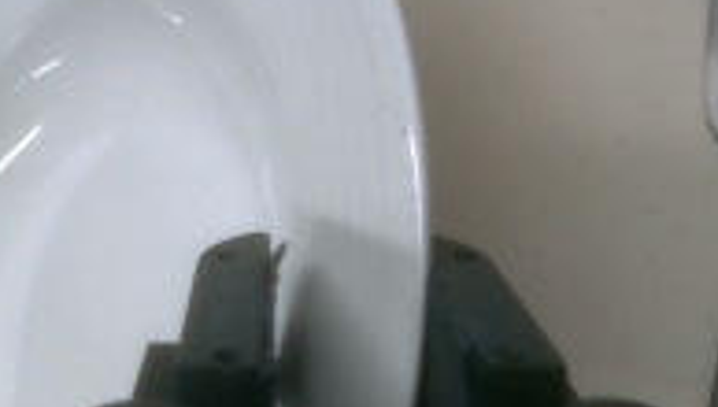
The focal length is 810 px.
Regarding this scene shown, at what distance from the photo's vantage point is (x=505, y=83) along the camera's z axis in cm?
13.8

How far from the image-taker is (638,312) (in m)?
0.117

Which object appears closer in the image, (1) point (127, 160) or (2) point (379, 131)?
(2) point (379, 131)

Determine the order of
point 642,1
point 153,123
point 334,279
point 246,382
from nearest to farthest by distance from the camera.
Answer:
point 246,382 → point 334,279 → point 642,1 → point 153,123

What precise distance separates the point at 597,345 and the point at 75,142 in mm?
131

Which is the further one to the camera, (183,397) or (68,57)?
(68,57)

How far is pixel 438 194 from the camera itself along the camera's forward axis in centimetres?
14.1

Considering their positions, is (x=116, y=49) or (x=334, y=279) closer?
(x=334, y=279)

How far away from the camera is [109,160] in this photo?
0.185m

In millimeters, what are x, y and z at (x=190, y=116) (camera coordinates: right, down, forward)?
(-36, -18, 168)

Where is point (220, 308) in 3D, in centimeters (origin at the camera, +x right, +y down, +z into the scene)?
(-1.5, 1.1, 8.5)

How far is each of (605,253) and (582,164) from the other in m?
0.014

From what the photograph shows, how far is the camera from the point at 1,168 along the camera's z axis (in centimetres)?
20.2

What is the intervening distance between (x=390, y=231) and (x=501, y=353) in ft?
0.066

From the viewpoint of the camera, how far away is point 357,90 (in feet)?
0.316

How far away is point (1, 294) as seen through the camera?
19.9 cm

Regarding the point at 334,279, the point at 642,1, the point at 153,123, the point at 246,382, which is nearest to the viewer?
the point at 246,382

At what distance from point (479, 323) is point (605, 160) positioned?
5.4 cm

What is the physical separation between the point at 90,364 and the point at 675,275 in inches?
4.84

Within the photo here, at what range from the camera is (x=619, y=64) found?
12.7 centimetres

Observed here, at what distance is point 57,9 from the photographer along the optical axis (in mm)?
186

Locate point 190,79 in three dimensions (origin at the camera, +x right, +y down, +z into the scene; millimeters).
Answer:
(-36, -26, 167)

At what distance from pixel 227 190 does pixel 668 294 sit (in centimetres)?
8.2
